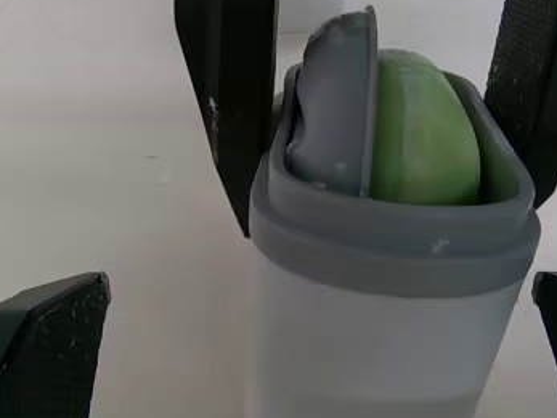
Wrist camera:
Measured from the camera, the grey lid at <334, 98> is 87mm away.
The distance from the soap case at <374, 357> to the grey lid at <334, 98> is 36mm.
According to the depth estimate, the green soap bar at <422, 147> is 84mm from the camera.
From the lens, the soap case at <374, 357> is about 86mm away.
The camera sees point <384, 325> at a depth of 83mm.
